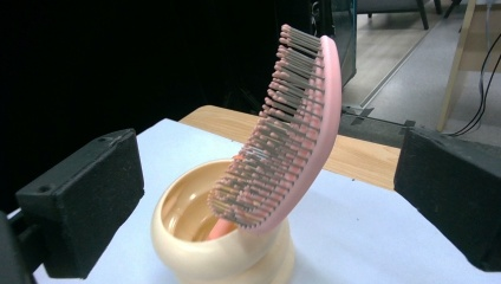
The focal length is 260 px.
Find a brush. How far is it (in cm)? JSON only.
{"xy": [290, 136], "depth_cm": 12.0}
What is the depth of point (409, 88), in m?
1.813
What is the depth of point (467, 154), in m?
0.069
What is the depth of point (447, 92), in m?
1.226
